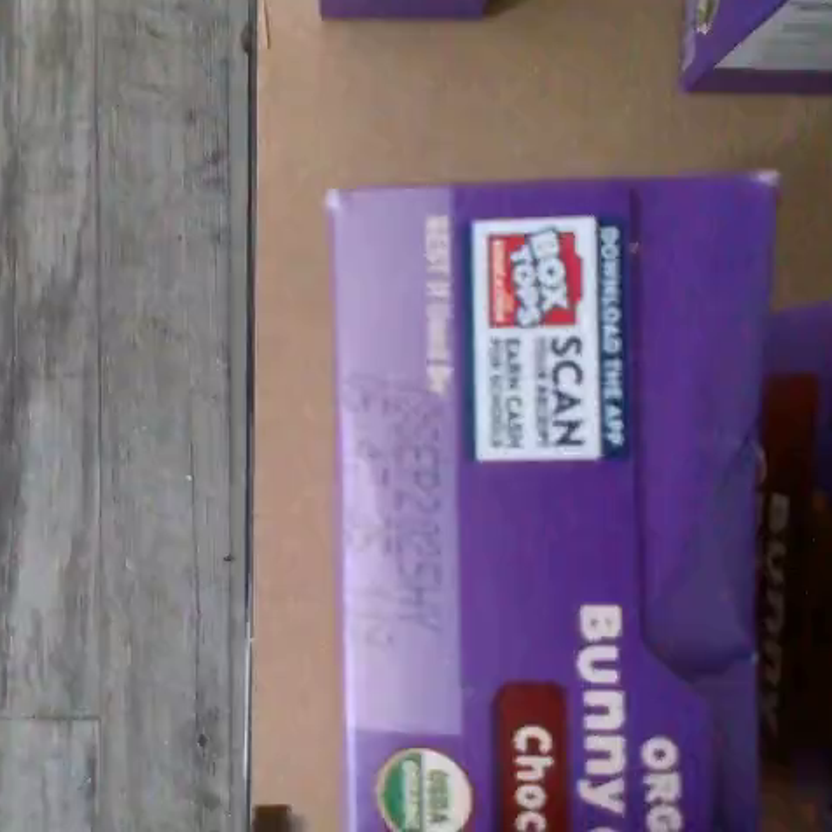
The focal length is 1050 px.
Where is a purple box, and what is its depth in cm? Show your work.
Position in the image: (549, 341)
Edge pixels: (339, 503), (754, 503)
Apparent size = 754 - 339 = 415 px
Real size ~ 4.2 cm
Distance = focal length * real size / apparent size = 1050 * 4.2 / 415 = 10.6 cm
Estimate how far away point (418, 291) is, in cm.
10.8
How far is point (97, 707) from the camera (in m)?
0.383
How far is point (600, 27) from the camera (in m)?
0.305
